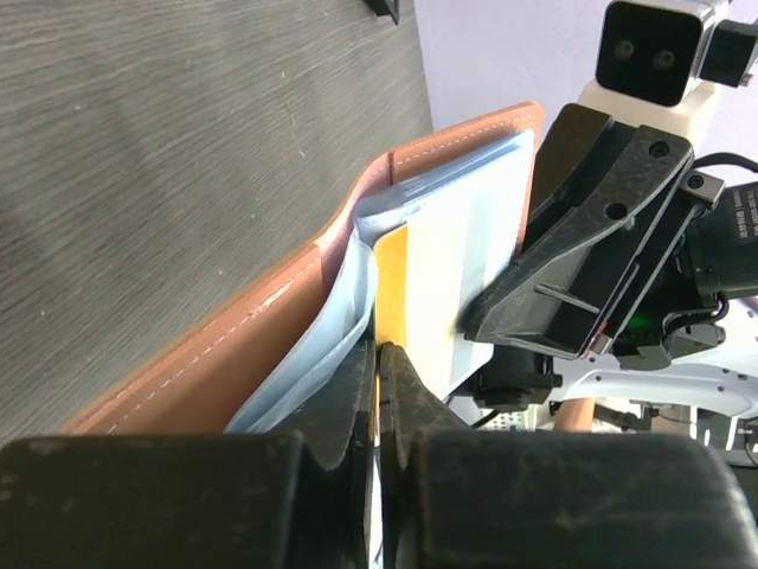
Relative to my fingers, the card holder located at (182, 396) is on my left.
